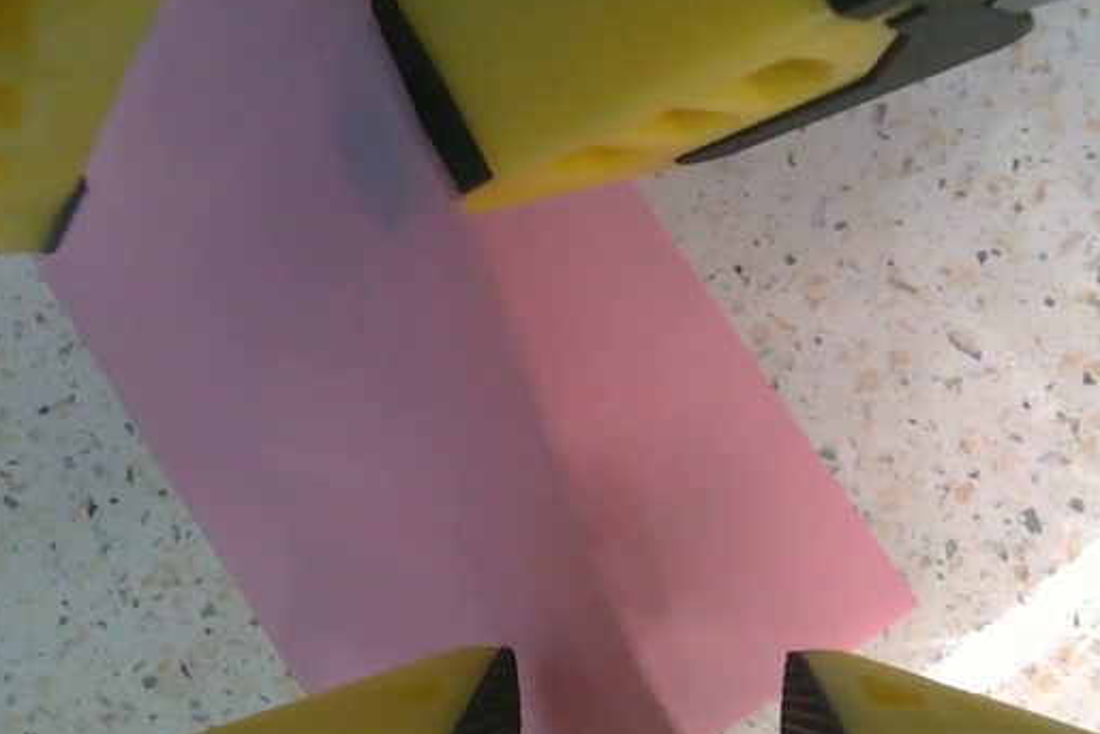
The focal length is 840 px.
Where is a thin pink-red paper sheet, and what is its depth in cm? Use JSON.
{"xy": [439, 433], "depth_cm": 14.1}
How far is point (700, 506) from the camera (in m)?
0.137
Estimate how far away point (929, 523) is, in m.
0.134
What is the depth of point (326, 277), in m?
0.143
